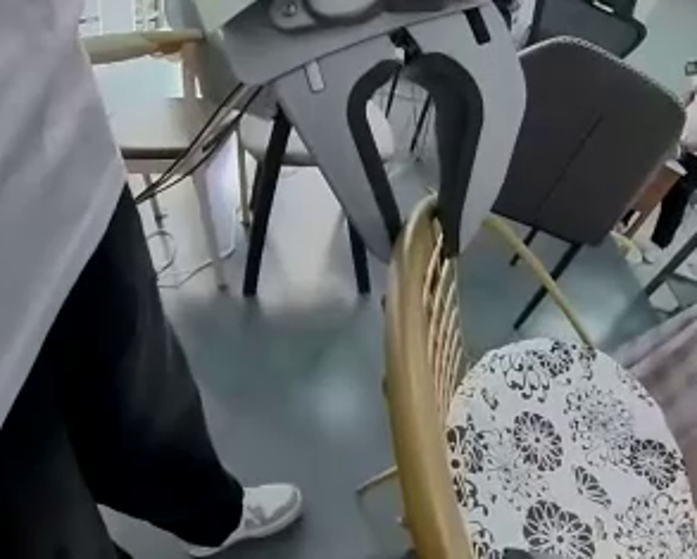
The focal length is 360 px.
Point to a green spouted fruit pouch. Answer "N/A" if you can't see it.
N/A
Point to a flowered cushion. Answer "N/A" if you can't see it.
(567, 457)
